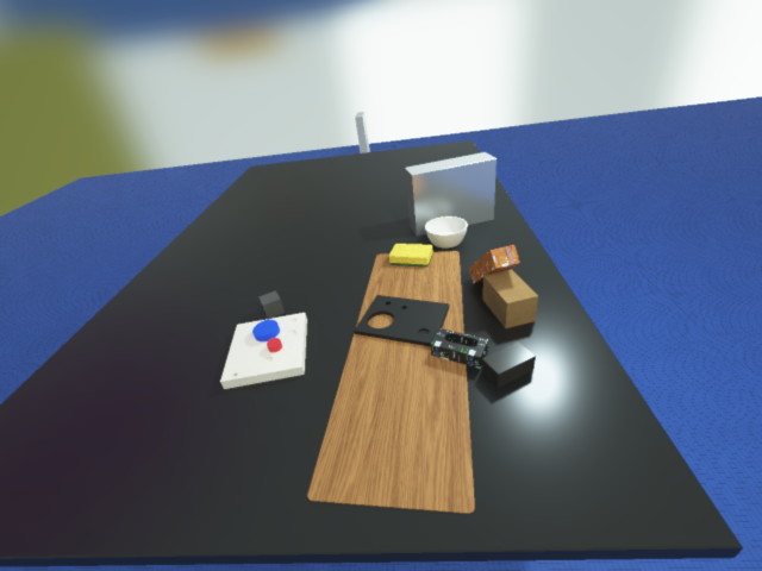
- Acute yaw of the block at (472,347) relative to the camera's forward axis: 57 deg
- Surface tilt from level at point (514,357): 1 deg
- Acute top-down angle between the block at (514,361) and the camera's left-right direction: 25 deg
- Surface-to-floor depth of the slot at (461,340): 16 mm
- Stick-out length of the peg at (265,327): 15 mm
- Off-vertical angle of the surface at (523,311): 0 deg
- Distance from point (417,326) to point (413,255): 246 mm
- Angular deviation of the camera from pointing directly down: 56 deg
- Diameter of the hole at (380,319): 54 mm
